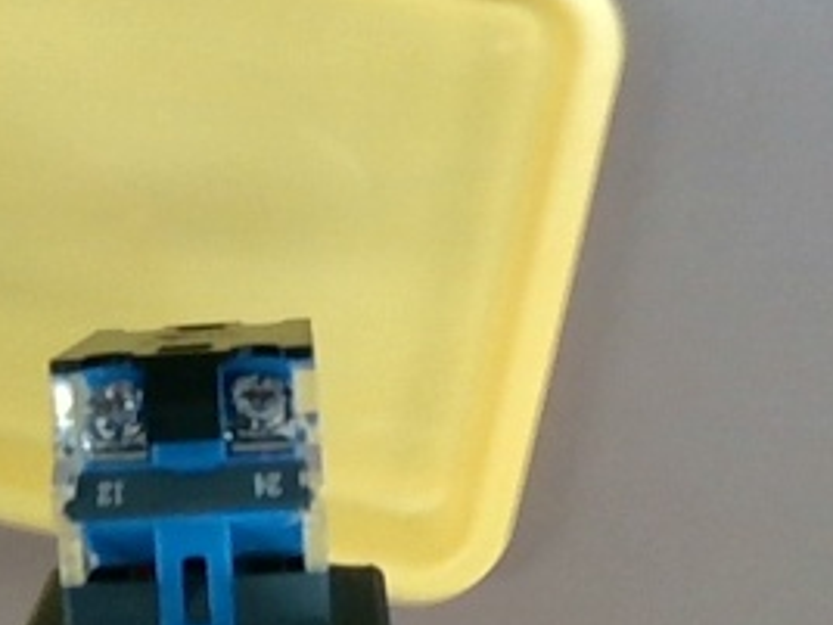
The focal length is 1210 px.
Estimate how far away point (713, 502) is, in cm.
48.4
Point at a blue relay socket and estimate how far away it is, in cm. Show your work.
Pixel: (194, 539)
Opposite edges: (58, 500), (319, 487)
Apparent span = sqrt((319 - 58)^2 + (500 - 487)^2) = 261 px
Actual span ≈ 2.7 cm
Depth = focal length * actual span / apparent span = 1210 * 2.7 / 261 = 12.5 cm
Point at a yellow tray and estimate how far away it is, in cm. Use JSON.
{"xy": [26, 110], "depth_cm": 47.1}
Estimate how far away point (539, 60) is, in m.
0.443
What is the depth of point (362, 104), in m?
0.455
